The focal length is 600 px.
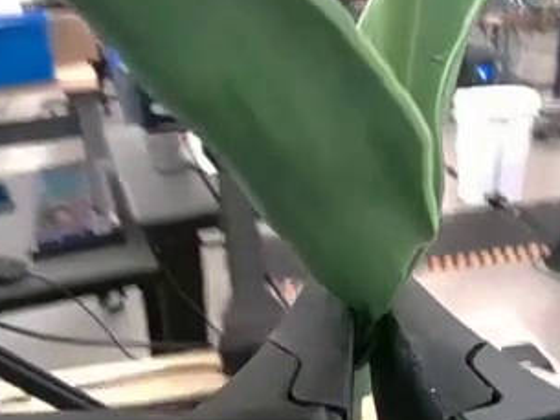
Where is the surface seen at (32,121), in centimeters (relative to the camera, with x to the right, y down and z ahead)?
(-115.4, -41.3, 280.2)

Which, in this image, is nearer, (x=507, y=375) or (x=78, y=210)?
(x=507, y=375)

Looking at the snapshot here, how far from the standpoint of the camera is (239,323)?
0.659 m

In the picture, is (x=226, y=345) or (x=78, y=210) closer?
(x=226, y=345)

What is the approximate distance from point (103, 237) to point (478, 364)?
3.394 ft

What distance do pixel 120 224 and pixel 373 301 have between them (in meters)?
1.022

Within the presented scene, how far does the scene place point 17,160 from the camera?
114.19 inches

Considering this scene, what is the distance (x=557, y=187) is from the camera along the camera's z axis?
361.5 centimetres

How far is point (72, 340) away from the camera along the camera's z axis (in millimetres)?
886

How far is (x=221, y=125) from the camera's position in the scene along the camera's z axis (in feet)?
0.266

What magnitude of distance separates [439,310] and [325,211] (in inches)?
0.85

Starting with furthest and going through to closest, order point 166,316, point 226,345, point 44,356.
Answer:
point 166,316, point 44,356, point 226,345

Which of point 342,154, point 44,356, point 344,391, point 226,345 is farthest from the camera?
point 44,356

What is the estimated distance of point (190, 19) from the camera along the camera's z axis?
74 mm

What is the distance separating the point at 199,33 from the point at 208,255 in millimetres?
988

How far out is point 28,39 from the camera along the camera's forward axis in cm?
226.5

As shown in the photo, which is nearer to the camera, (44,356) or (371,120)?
(371,120)

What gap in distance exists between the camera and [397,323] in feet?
0.262

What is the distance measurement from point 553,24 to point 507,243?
2.287 m

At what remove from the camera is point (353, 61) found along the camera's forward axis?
0.078 meters

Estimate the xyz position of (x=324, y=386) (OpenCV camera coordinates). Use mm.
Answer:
(5, 19, 63)

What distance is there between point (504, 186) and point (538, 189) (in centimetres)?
25.6

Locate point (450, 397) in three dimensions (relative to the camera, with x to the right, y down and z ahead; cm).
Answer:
(1.8, 2.0, 6.2)
